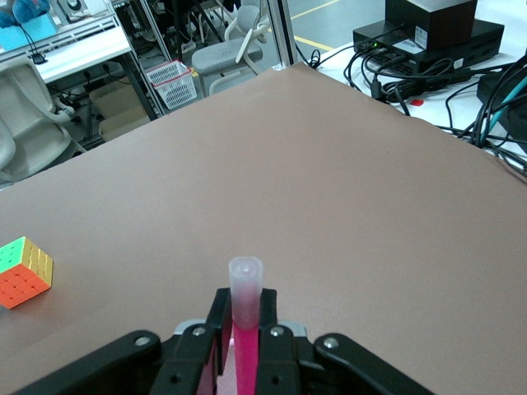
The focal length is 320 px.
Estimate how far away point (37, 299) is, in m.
0.442
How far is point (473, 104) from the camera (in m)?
0.538
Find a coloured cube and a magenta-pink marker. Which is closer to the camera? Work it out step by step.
Coloured cube: at (26, 267), depth ≈ 42.1 cm
Magenta-pink marker: at (245, 269), depth ≈ 14.5 cm
Compare the depths: 14.5 < 42.1
Closer to the camera: magenta-pink marker
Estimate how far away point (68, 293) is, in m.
0.435
